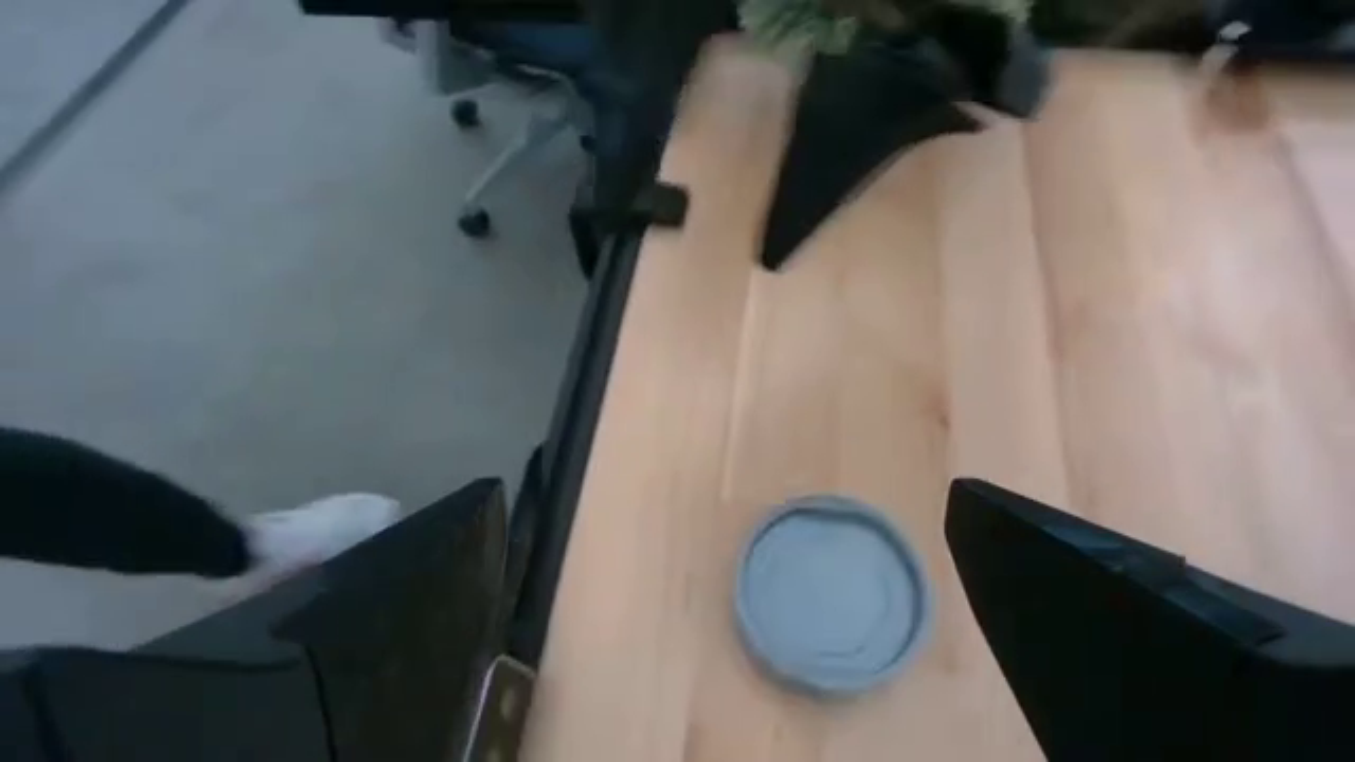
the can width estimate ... 6.5 cm
